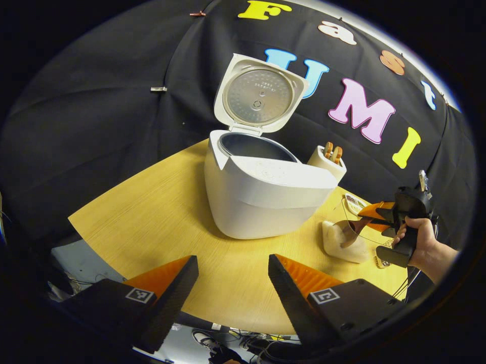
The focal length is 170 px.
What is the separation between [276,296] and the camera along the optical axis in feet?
0.734

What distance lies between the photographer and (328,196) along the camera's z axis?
271mm

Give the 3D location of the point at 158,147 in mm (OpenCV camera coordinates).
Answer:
(-525, -256, 896)

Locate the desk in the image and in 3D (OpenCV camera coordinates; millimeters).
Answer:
[149, 221], at (-189, 93, 280)

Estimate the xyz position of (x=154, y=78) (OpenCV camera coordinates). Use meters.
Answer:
(-0.457, -0.639, 0.597)

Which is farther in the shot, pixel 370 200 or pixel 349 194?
pixel 370 200

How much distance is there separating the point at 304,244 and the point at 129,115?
95.2cm

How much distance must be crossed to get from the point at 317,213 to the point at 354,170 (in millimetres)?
489

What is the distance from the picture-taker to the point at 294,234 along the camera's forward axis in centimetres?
38.1

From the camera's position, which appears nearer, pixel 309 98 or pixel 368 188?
pixel 309 98

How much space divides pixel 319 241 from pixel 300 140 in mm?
573

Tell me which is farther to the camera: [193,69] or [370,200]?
[370,200]

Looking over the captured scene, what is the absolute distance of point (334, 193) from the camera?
0.666 m

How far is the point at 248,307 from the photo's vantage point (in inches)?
7.67

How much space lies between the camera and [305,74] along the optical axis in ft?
1.880

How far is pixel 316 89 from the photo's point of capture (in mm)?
606

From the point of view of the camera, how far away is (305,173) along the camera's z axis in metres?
0.253

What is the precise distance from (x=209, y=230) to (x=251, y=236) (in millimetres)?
88
